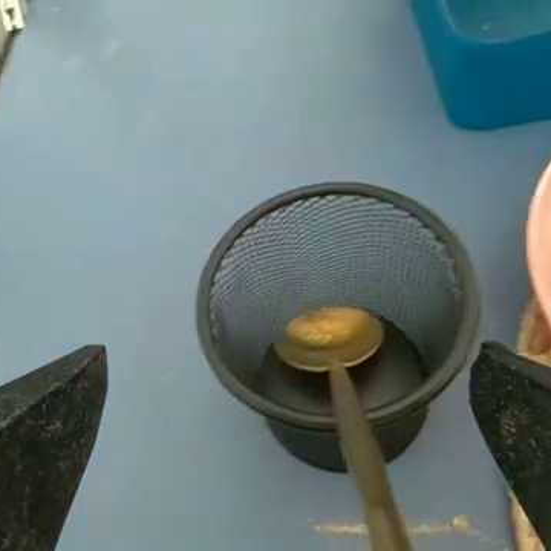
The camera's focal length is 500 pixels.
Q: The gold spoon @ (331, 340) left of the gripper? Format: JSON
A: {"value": false}
